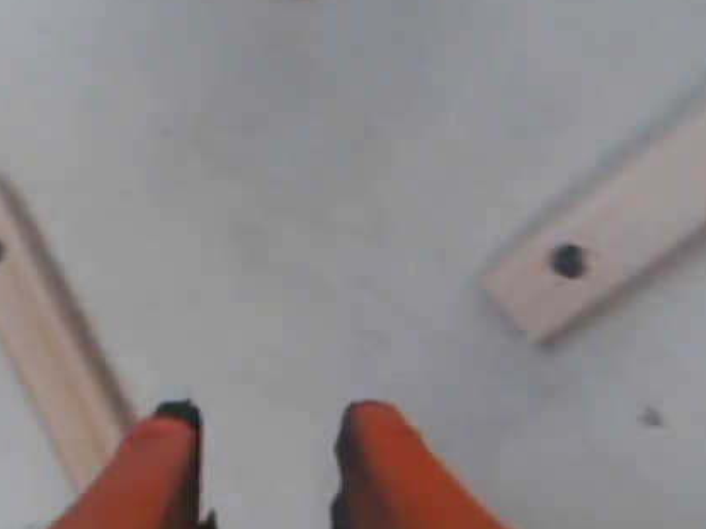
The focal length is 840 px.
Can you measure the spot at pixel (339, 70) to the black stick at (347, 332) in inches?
not visible
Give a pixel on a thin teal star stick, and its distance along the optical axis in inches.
no thin teal star stick visible
Depth reading at the loose stick at (29, 317) in inches?
8.1
For the log: distance between the spot at pixel (133, 215) and the spot at pixel (344, 114) in inches?
2.2
